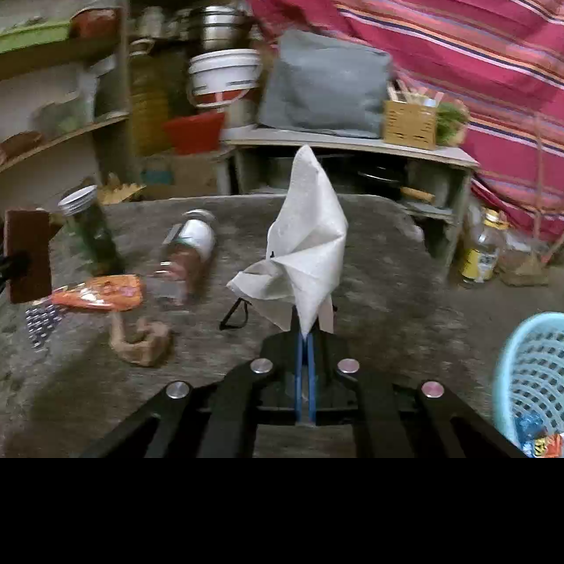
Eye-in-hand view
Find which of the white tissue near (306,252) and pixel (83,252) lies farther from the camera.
pixel (83,252)
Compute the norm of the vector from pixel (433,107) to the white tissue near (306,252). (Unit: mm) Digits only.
765
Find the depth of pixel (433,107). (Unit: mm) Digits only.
633
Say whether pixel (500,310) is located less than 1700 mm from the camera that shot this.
Yes
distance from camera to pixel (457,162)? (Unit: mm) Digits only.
625
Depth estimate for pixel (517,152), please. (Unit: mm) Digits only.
845
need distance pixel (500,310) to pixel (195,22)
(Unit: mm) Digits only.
1679
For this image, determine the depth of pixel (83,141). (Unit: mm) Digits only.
820
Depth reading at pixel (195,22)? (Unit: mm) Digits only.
820
